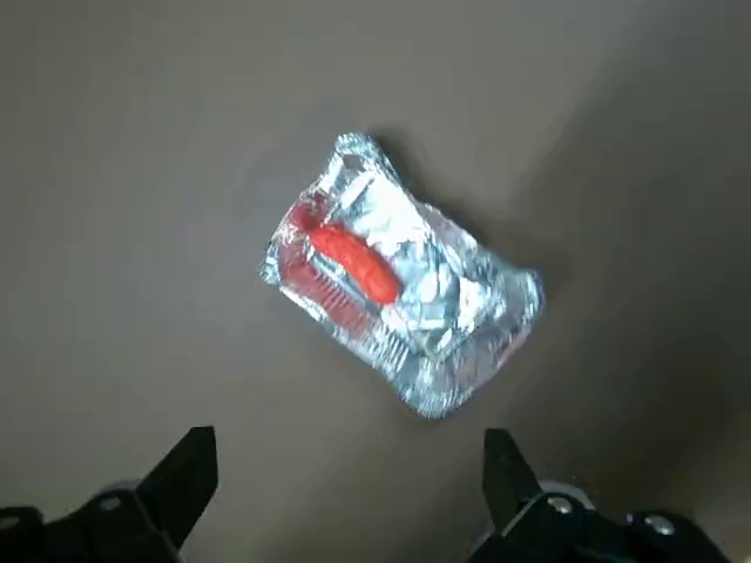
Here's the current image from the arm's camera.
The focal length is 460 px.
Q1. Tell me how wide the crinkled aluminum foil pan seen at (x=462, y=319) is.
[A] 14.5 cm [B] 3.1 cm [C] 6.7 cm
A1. [A]

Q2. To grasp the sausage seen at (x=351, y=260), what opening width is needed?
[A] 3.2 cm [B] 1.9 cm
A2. [A]

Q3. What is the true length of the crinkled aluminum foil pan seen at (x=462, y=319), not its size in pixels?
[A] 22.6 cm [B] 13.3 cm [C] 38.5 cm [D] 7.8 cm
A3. [A]

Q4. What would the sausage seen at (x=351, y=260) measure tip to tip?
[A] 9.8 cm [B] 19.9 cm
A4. [A]

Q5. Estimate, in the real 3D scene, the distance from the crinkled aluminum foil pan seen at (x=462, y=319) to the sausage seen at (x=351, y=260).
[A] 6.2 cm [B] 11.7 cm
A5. [B]

